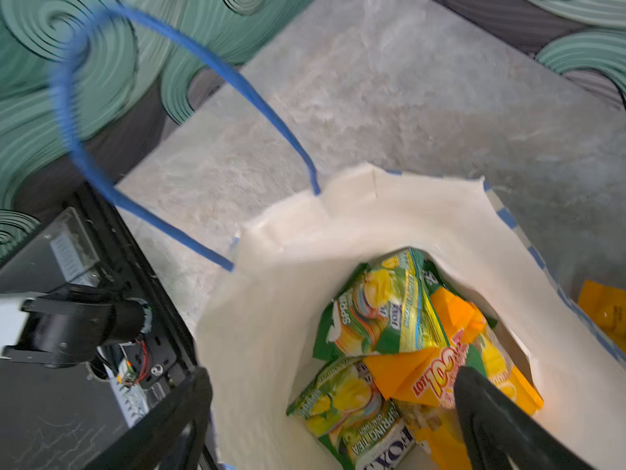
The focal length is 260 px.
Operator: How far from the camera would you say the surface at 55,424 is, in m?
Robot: 0.463 m
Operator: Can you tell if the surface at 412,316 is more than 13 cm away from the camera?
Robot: yes
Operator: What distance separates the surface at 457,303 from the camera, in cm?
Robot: 27.9 cm
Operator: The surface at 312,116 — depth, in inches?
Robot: 19.4 in
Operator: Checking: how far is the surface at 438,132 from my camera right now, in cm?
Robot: 42.5 cm
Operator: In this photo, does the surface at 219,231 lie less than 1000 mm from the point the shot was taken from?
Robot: yes
